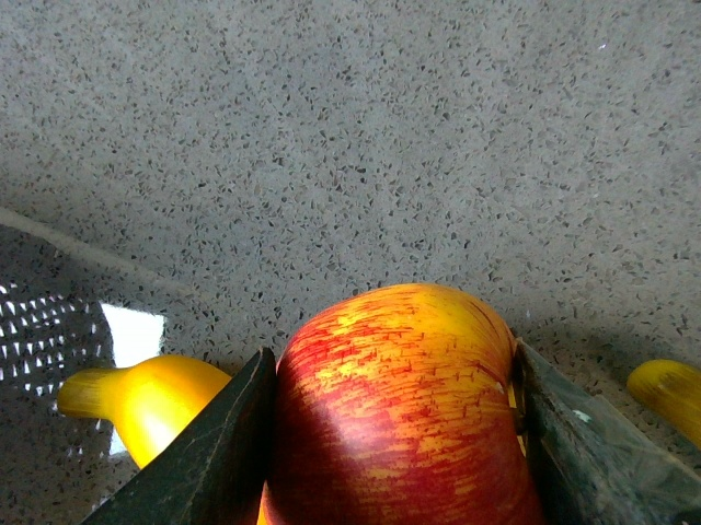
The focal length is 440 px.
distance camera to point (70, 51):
219 mm
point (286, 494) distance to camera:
79 mm
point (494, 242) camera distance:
162 mm
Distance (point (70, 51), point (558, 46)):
232 mm
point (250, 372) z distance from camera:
84 mm
